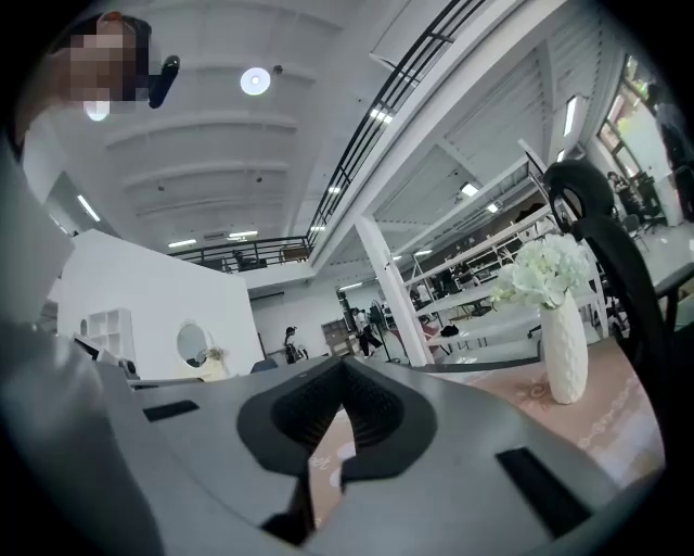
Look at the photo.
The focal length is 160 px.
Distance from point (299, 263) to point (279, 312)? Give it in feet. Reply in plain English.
~5.6 feet
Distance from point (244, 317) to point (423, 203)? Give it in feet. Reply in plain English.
~12.8 feet
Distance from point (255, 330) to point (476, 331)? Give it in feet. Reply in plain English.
~9.2 feet
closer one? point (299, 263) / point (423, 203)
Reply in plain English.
The closer one is point (423, 203).
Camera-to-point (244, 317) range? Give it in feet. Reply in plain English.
I'd estimate 7.0 feet.
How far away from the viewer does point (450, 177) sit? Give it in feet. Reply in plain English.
It's 7.9 feet away.
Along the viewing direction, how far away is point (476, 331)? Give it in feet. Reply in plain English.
About 4.7 feet.
